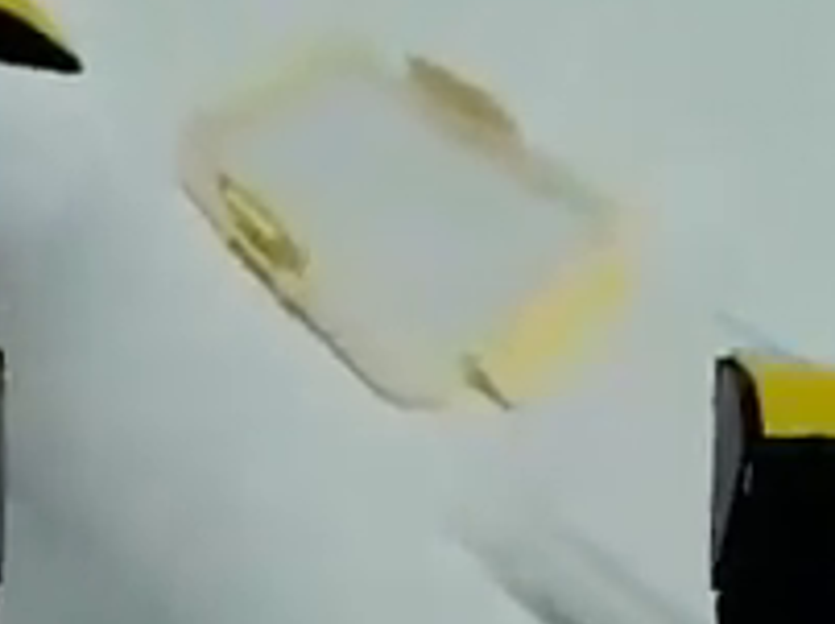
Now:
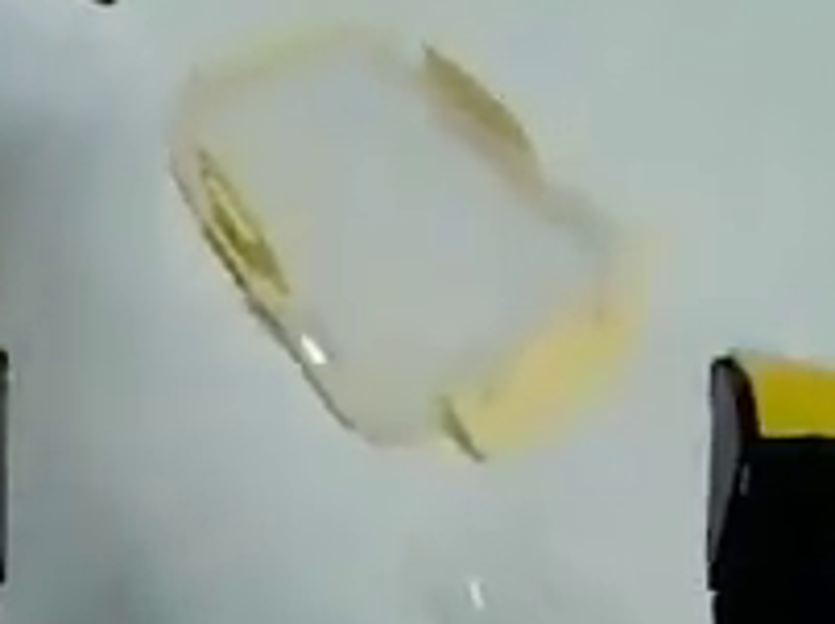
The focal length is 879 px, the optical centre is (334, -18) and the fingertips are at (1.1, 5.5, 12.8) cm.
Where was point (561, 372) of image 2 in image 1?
[568, 323]
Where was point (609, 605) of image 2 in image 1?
[638, 518]
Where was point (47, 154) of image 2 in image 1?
[63, 204]
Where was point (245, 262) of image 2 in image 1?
[269, 260]
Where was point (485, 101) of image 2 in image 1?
[471, 95]
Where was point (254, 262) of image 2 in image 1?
[277, 258]
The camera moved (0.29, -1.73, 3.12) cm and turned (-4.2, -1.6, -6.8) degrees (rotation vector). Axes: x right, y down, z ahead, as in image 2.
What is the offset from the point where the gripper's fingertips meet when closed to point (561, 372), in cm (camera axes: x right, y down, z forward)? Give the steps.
Match in image 1: (568, 323)
Lens distortion: too large to triangulate
Depth by eye ≈ 24.1 cm
Right of the camera ≈ 6.9 cm
Down from the camera ≈ 11.9 cm
From the fingertips = (right, down, depth) − fingertips = (6.9, 11.9, 24.1) − (1.1, 5.5, 12.8) = (5.8, 6.4, 11.3) cm
Would the fingertips close on that exact spot? no
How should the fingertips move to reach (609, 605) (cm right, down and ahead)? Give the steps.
Match in image 1: (638, 518)
Lens distortion: too large to triangulate
Depth by eye ≈ 17.7 cm
Right of the camera ≈ 7.1 cm
Down from the camera ≈ 16.2 cm
From the fingertips = (right, down, depth) − fingertips = (7.1, 16.2, 17.7) − (1.1, 5.5, 12.8) = (6.0, 10.7, 4.9) cm
Would the fingertips close on that exact spot? no
